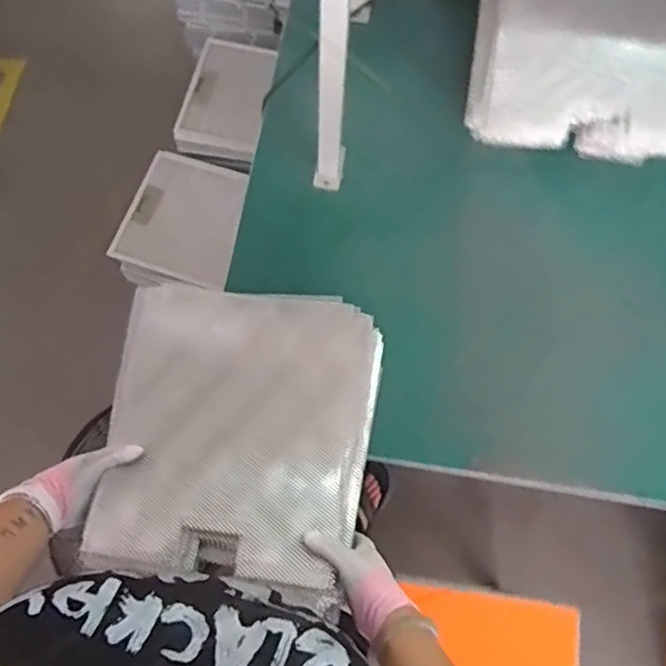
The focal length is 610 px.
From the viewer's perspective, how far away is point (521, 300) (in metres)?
1.09

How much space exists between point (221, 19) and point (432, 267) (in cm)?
91.9

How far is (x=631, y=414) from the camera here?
1004 millimetres

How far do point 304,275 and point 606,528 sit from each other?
85.3 cm

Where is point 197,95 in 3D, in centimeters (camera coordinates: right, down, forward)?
(-29.2, -51.0, 131.3)

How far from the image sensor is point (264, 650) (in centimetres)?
34.0

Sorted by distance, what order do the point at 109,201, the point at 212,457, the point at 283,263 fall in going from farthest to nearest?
the point at 109,201 → the point at 283,263 → the point at 212,457

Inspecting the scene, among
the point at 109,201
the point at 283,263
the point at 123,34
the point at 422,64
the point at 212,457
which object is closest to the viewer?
the point at 212,457

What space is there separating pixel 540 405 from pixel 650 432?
17.5 cm

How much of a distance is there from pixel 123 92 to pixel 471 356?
140.0cm

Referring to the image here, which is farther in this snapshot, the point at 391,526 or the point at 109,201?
the point at 109,201

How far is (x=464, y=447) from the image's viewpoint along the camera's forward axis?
1.11 meters

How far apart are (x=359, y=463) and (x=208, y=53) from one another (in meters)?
0.99

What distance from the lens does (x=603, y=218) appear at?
1017mm

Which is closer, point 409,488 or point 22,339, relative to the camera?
point 409,488

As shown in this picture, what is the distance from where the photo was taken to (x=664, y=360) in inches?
38.51

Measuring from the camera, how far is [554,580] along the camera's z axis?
1364 mm

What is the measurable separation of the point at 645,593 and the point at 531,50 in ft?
3.56

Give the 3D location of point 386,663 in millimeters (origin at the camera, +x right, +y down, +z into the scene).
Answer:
(51, 312, 577)

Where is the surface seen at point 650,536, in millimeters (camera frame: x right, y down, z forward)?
(650, 416, 1253)

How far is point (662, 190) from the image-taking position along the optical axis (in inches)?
37.86

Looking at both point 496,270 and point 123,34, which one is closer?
point 496,270

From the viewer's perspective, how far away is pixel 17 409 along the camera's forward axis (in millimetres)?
2064
